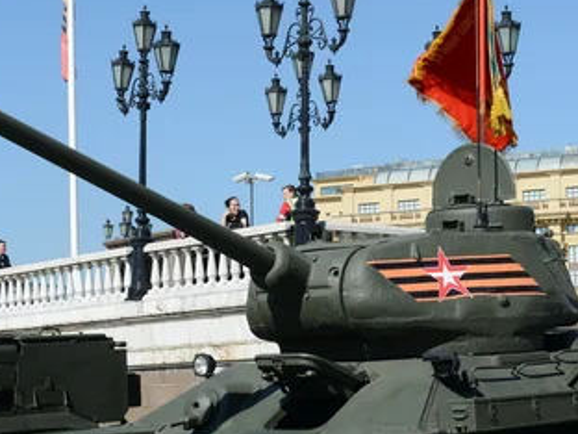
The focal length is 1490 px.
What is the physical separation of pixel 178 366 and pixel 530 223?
9.94m

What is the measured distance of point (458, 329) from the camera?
11906 millimetres

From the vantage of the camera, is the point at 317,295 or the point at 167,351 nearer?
the point at 317,295

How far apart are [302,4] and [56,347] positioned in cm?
723

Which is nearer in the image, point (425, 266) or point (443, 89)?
point (425, 266)

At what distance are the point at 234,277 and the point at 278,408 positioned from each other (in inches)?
371

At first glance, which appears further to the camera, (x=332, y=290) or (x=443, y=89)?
(x=443, y=89)

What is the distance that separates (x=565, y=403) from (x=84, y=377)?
6370 mm

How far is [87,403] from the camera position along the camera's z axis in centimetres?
1601

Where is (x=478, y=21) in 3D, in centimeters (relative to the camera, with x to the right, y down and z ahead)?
(213, -219, 1672)

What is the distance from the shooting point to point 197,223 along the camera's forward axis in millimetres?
11470

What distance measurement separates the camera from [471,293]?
39.3 feet

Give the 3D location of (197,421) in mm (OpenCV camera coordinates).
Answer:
(-722, 1611, 11751)

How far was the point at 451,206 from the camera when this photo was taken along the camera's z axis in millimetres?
13268

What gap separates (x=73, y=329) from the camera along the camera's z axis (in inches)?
976

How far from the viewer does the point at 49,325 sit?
988 inches

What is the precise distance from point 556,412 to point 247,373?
112 inches

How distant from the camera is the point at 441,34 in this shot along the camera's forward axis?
58.3 feet

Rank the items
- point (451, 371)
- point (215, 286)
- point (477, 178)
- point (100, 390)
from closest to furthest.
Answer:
point (451, 371), point (477, 178), point (100, 390), point (215, 286)

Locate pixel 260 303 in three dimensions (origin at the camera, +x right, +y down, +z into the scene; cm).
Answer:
(-24, 73, 1261)

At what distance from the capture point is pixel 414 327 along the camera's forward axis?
39.0ft

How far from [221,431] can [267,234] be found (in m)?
9.26

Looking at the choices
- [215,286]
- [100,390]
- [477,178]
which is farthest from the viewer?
[215,286]
